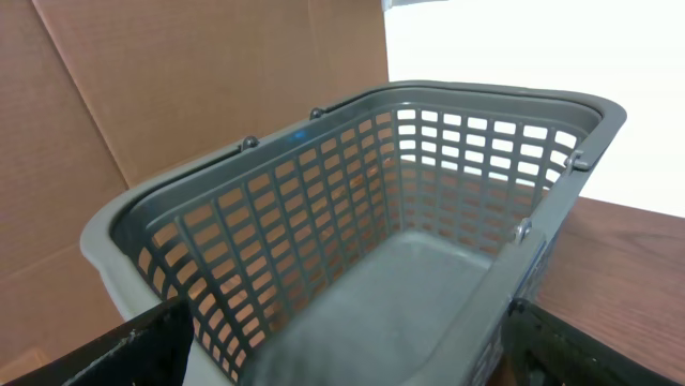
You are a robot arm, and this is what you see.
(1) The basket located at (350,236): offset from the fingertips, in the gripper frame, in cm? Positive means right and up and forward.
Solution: [0.8, -21.4, 36.6]
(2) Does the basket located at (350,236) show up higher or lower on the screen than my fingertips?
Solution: higher
